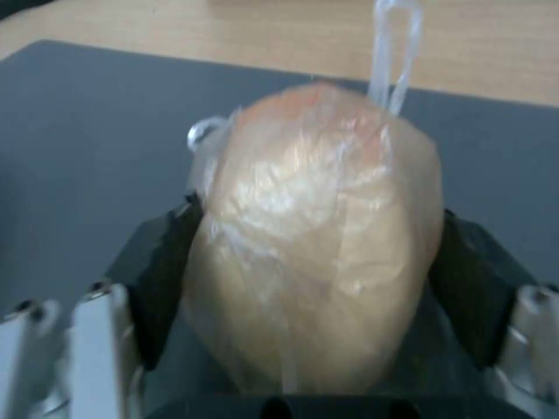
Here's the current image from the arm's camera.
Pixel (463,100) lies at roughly 18 cm from the camera.
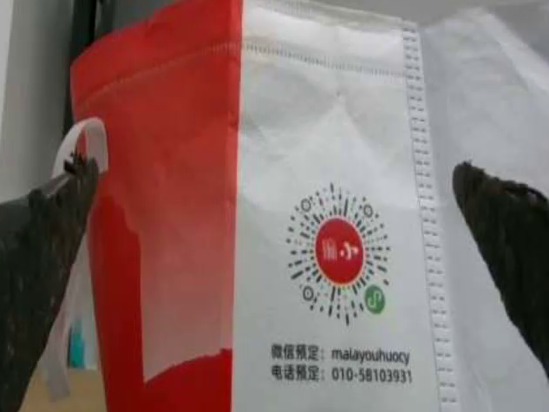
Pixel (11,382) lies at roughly 8 cm from the camera.
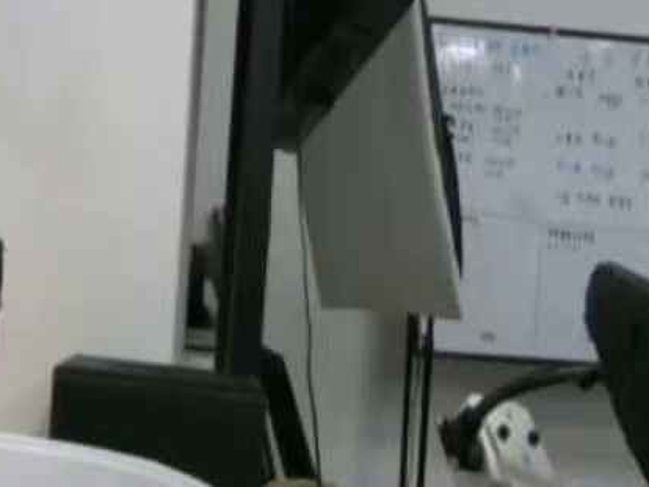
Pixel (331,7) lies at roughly 94 cm from the camera.
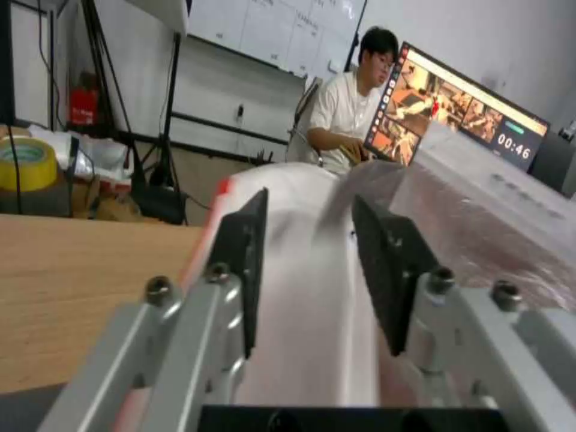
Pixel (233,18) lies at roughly 233 cm from the camera.
